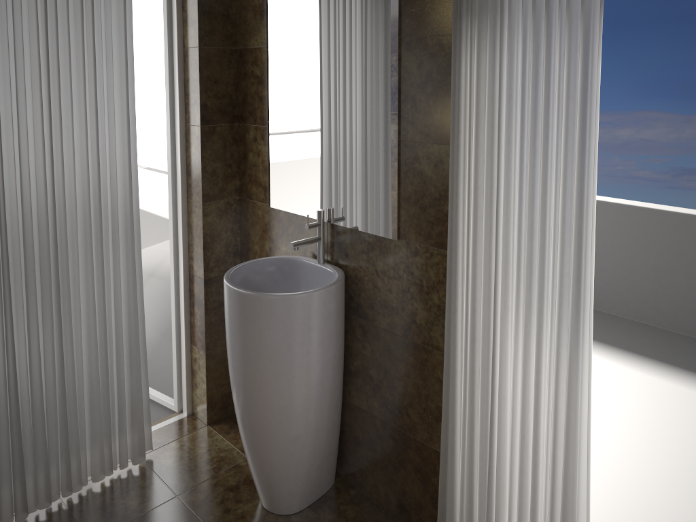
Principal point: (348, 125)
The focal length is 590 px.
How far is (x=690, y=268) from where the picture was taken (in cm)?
378

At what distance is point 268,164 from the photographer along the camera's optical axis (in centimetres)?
263

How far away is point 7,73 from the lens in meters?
2.08

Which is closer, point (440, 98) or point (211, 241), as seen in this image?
point (440, 98)

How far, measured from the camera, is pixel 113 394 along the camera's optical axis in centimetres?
242

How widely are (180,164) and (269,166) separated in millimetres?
457

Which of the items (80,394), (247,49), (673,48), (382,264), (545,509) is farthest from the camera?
(673,48)

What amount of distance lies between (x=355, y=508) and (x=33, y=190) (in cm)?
171

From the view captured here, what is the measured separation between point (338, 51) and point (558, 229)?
3.44 ft

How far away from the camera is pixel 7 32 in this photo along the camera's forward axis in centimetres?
207

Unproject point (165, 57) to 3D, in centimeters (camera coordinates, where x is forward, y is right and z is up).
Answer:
(276, -86, 32)

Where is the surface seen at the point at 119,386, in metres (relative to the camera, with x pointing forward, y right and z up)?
(2.42, -0.94, -1.07)

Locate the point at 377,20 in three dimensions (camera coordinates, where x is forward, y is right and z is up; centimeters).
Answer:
(211, 11, 38)

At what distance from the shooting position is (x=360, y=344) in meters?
2.29

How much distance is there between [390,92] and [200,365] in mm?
1680

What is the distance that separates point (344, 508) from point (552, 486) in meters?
0.93

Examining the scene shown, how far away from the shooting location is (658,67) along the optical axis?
14.7 m

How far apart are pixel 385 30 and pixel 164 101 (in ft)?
4.17

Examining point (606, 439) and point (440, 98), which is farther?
point (606, 439)

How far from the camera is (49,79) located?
2168 mm

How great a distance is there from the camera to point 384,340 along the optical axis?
2.19 m

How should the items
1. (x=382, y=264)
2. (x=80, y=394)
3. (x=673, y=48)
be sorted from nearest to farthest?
(x=382, y=264) → (x=80, y=394) → (x=673, y=48)

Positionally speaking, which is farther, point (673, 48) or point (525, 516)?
point (673, 48)
